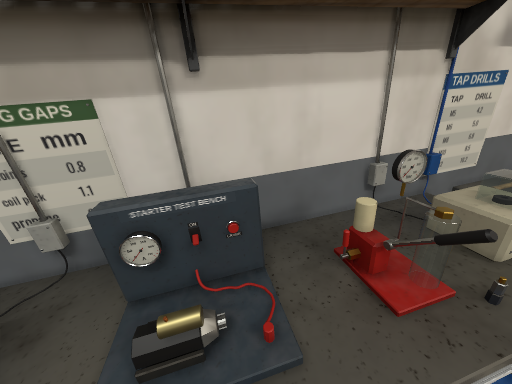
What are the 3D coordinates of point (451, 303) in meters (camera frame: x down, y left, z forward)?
(0.307, -0.538, 0.550)

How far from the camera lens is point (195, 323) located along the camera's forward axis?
1.381ft

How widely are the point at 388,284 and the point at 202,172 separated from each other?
0.734 meters

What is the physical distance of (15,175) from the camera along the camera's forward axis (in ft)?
2.082

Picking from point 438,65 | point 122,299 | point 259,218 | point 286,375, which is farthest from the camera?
point 438,65

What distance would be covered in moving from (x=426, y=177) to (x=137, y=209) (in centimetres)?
141.6

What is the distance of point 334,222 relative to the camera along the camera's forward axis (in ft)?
3.168

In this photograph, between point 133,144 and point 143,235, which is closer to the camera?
point 143,235

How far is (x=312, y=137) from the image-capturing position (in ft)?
2.844

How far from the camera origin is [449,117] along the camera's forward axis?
3.336 feet

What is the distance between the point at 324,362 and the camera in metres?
0.450

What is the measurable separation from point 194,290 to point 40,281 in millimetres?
649

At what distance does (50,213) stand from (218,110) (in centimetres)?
70.0

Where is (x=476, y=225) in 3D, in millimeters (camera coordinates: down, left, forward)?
(115, -756, 685)

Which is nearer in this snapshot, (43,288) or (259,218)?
(259,218)

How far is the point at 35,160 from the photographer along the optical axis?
25.33 inches

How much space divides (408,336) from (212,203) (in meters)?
0.589

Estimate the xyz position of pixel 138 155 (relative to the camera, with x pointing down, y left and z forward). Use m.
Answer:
(-0.131, 0.422, 0.718)

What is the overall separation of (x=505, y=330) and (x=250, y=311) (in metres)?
0.616

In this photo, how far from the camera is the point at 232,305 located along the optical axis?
0.568m

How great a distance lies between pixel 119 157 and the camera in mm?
705

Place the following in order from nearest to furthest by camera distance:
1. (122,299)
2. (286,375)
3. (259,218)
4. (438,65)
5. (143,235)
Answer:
(286,375) < (143,235) < (259,218) < (122,299) < (438,65)

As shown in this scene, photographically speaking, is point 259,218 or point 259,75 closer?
point 259,218
